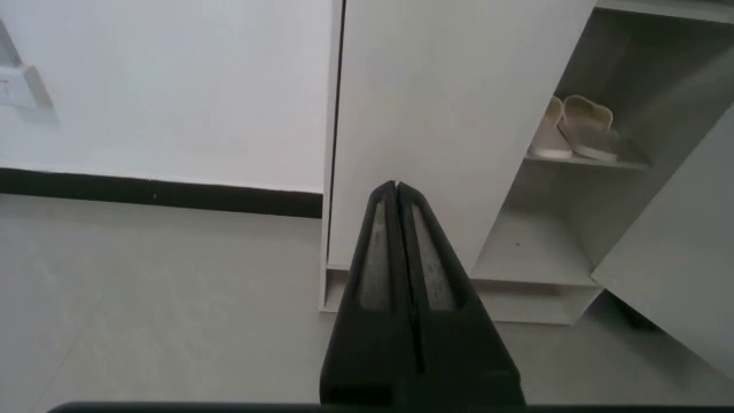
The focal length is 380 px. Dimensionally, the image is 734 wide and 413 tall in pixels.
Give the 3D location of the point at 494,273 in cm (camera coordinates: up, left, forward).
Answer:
(-12.3, -25.2, 72.9)

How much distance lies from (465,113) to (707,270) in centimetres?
48.1

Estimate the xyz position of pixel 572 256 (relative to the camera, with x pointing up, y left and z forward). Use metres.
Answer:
(-0.098, -0.440, 0.791)

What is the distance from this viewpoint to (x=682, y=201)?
0.581m

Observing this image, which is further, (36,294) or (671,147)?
(36,294)

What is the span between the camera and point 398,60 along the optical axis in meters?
0.428

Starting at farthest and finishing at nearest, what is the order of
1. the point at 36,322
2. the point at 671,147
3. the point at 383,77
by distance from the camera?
1. the point at 36,322
2. the point at 671,147
3. the point at 383,77

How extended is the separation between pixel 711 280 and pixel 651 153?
223 mm

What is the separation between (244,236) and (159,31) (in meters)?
0.467

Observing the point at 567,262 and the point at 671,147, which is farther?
the point at 567,262

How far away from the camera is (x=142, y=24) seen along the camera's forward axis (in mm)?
697

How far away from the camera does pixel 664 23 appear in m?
0.631

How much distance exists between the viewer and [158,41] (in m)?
0.716

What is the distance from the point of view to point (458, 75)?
444 millimetres

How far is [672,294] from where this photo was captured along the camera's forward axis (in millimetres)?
638

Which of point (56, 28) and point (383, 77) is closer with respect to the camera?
point (383, 77)

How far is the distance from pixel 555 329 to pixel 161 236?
0.944 m

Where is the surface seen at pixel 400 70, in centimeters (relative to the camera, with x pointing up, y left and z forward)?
(16.2, -4.2, 43.6)

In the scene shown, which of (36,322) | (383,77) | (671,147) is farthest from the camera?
(36,322)

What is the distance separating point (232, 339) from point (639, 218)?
30.72 inches

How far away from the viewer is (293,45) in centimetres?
71.9

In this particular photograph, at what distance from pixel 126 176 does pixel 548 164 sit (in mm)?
1021

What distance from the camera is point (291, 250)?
2.981 feet
